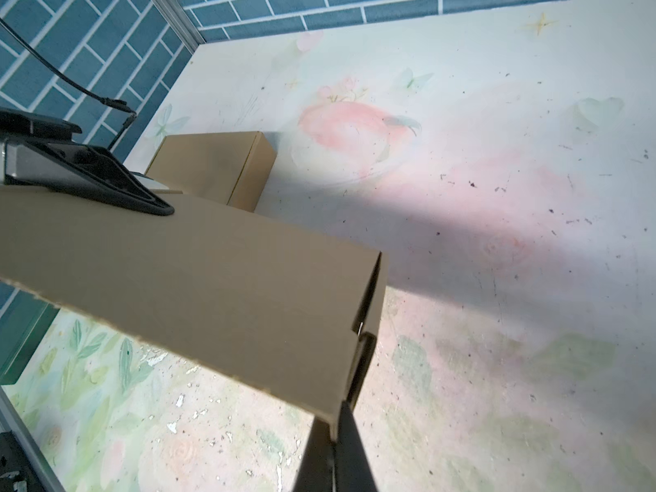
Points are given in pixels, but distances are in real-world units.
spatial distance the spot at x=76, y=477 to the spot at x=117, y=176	35.5cm
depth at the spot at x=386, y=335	25.5cm
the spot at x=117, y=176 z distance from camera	20.7cm
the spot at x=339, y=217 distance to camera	32.7cm
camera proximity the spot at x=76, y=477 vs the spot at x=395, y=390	The spot at x=395, y=390
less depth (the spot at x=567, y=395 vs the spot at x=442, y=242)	The spot at x=567, y=395
